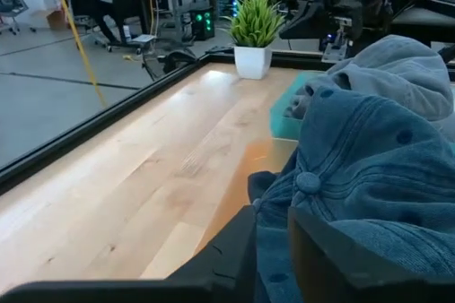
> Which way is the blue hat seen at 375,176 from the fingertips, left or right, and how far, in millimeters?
The lateral move that lines the hand up with the blue hat seen at 375,176 is 66 millimeters right.
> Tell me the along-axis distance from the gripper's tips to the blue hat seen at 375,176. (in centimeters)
Ignoring sideways offset, the blue hat seen at 375,176 is ahead of the fingertips along the approach axis by 5.6 centimeters.
